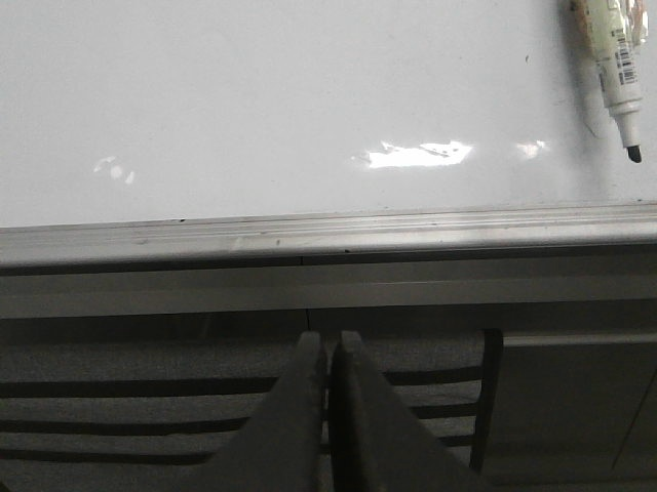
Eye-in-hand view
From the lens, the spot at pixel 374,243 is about 24.9 centimetres away.
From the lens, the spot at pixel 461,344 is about 33.7 centimetres away.
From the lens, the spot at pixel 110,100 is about 25.4 centimetres away.
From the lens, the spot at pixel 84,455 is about 40.9 centimetres away.
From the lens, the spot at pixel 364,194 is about 25.2 centimetres away.
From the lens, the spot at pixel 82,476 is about 43.6 centimetres away.
